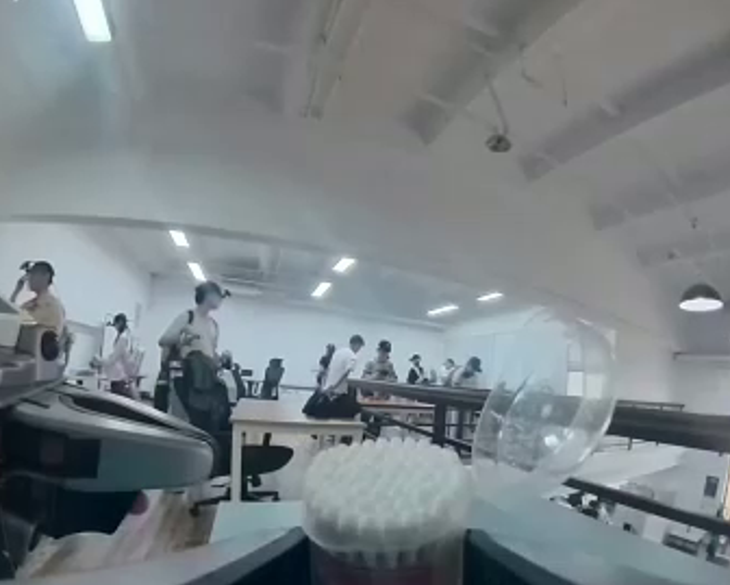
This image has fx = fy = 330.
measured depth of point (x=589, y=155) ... 3.29 m
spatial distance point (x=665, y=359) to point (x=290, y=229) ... 6.79 m
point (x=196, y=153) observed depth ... 2.85 m
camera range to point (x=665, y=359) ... 4.71 m
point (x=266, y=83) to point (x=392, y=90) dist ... 1.15 m
